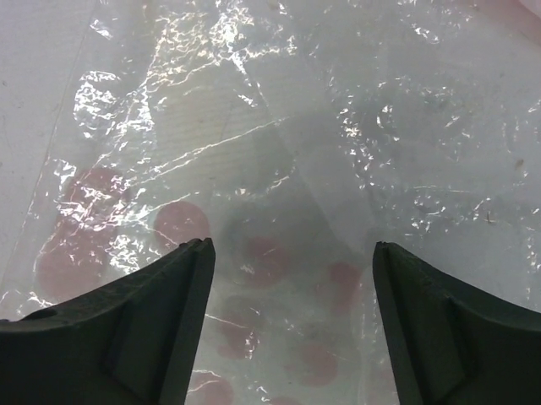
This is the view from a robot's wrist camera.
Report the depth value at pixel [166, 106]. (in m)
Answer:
Roughly 0.165 m from the viewpoint.
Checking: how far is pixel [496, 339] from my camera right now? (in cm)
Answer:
5.7 cm.
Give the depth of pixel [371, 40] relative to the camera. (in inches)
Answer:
6.1 in from the camera.
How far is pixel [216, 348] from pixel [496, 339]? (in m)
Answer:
roughly 0.149 m
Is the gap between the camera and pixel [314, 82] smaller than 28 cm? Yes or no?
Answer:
yes
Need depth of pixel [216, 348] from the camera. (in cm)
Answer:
The camera is 18.3 cm from pixel [216, 348].
